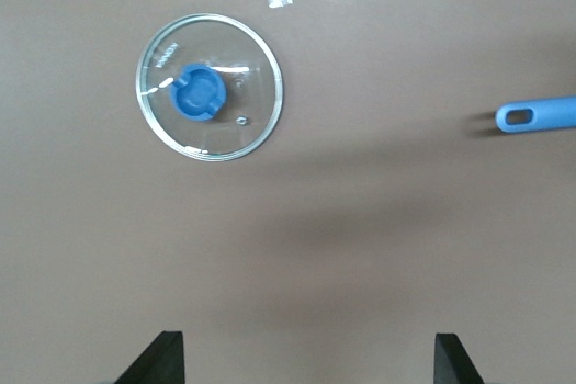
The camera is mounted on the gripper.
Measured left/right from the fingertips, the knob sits 14 centimetres to the left.
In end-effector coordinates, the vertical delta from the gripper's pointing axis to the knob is 13 centimetres up.
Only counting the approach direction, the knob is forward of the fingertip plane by 31 centimetres.
